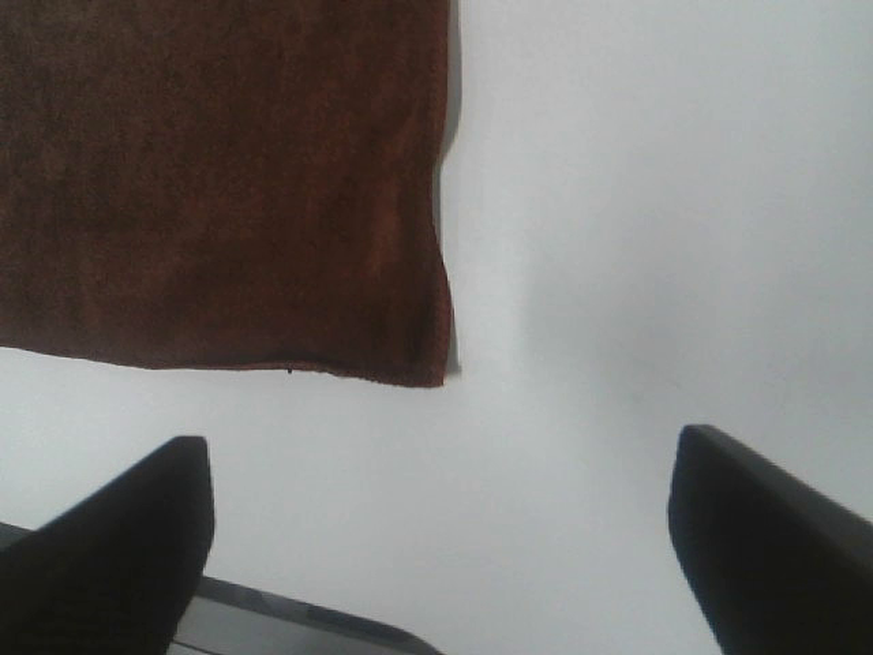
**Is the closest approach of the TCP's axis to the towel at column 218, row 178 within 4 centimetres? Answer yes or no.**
No.

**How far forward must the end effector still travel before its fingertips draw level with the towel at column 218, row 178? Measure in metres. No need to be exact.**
0.14 metres.

